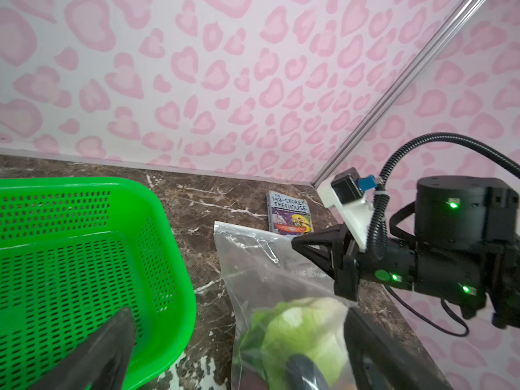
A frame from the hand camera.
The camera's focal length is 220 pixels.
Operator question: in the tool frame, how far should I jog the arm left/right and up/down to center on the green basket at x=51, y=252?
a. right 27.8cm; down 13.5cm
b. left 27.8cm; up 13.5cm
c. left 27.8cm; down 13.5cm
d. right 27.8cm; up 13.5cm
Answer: c
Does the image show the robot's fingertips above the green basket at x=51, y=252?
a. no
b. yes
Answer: a
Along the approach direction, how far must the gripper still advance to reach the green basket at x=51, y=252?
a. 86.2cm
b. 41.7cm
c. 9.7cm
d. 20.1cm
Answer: d
